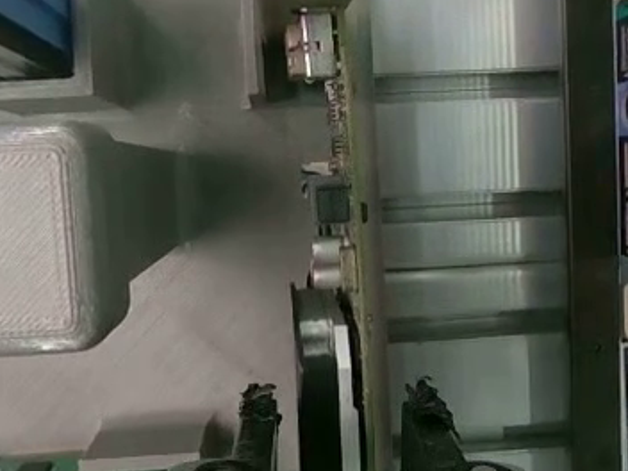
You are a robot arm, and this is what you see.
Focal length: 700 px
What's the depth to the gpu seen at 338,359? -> about 6.0 inches
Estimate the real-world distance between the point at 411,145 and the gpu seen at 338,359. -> about 4.0 inches
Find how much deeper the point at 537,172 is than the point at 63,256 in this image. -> about 5.9 inches
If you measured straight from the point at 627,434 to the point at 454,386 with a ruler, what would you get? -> about 2.2 inches
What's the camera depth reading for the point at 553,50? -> about 9.0 inches
